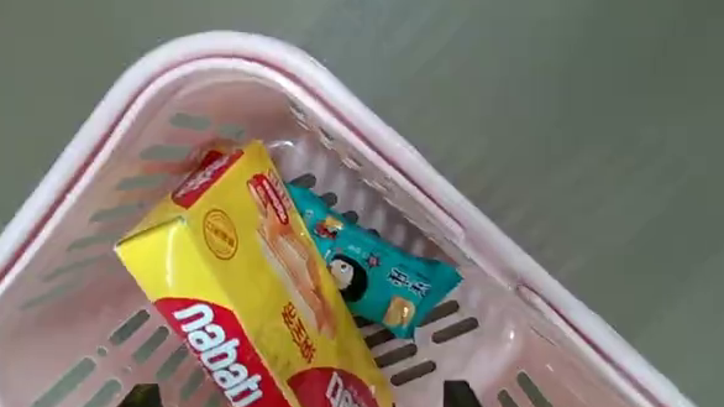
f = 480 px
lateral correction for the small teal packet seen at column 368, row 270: right
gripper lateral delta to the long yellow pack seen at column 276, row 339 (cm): 2 left
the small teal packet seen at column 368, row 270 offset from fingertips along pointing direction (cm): 13
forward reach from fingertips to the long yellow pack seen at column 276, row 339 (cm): 6
